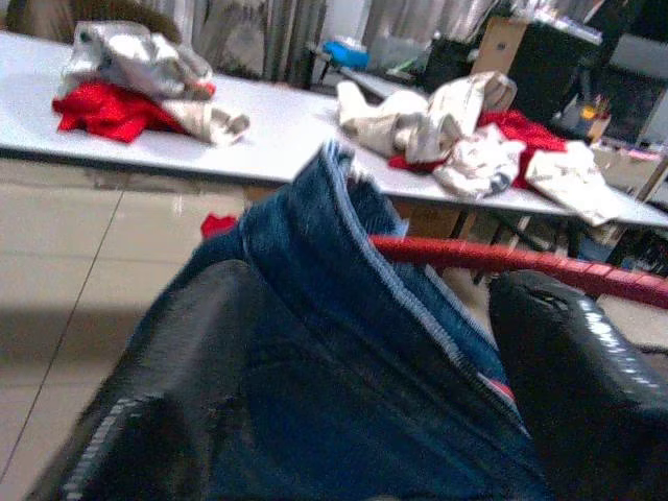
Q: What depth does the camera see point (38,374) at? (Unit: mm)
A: 1011 millimeters
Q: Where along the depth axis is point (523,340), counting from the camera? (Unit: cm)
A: 8.5 centimeters
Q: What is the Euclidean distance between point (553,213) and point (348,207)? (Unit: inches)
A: 32.5 inches
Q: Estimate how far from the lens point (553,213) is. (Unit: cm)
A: 81.5 centimeters
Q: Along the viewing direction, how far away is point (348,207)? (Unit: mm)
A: 100 millimeters
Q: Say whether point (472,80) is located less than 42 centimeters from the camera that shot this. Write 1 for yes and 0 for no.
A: 0
